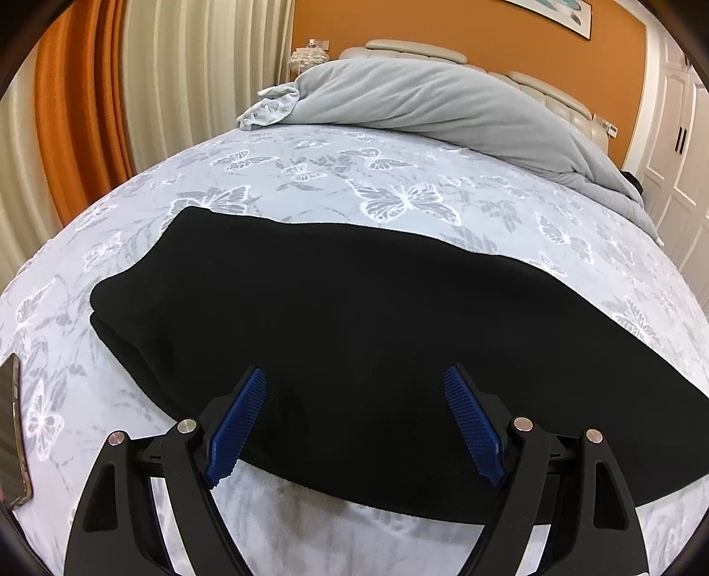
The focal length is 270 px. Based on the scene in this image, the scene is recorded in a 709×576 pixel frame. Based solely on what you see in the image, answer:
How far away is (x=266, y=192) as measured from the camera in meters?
0.34

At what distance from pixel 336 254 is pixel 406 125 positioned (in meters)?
0.68

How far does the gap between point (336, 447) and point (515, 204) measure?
0.48m

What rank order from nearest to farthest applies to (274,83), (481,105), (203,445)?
(203,445)
(481,105)
(274,83)

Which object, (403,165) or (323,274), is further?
(403,165)

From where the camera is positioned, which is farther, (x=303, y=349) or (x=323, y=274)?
(x=323, y=274)

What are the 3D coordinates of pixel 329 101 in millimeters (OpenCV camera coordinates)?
(-77, -562, 639)

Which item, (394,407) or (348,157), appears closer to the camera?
(394,407)

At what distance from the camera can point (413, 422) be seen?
133mm

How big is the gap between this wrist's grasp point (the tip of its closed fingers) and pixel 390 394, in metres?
0.03

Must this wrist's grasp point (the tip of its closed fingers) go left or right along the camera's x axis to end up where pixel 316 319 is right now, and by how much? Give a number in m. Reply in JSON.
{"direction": "left", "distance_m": 0.025}

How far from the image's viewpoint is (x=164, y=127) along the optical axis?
2.938 feet

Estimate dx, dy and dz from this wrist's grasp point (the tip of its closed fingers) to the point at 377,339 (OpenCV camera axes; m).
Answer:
(0.013, -0.009, 0.034)

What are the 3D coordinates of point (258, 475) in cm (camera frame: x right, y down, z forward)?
(-5.2, 9.3, 11.6)

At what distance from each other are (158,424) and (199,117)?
5.198 feet

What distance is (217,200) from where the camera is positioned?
12.37 inches

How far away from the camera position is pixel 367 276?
0.645 ft

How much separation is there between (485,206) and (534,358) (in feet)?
0.98

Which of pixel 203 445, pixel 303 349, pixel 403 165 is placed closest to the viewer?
pixel 203 445

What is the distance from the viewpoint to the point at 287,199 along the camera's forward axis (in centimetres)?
32.4

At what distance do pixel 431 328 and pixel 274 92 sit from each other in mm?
868

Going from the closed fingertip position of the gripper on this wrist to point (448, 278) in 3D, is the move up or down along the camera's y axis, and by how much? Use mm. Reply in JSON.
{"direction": "up", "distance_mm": 49}

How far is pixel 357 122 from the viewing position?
68.8cm

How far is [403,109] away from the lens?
631 mm

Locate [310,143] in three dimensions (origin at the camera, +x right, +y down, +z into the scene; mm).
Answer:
(-102, -340, 534)

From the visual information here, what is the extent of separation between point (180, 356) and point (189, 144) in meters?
1.46

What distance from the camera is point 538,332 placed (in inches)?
6.89
